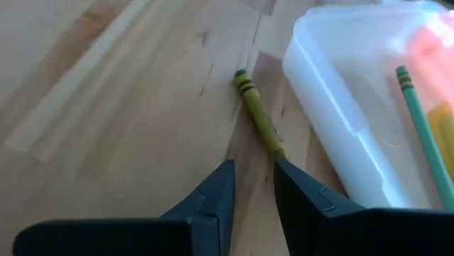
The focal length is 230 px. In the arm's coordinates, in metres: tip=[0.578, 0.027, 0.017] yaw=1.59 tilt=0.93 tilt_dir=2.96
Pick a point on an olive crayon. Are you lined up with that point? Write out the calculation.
Olive crayon: pixel (259, 117)
Where the gripper would land if lowered straight down: (248, 173)
Offset right in the picture ≈ 0.005 m
Offset up in the picture ≈ 0.029 m
Picture right, in the arm's axes = (cos(yaw), sin(yaw)) = (cos(1.59), sin(1.59)) = (-0.019, 1.000)
Picture up, in the arm's axes = (-sin(yaw), cos(yaw)) = (-1.000, -0.019)
Move = offset right × picture right + offset up × picture up = 0.005 × (-0.019, 1.000) + 0.029 × (-1.000, -0.019) = (-0.029, 0.004) m
Goal = tip + move = (0.578, 0.027) + (-0.029, 0.004) = (0.549, 0.031) m
Distance to move = √((-0.029)² + 0.004²) = 0.029 m
Lined up (within 0.02 m)? 0.029 ≥ 0.02, so no
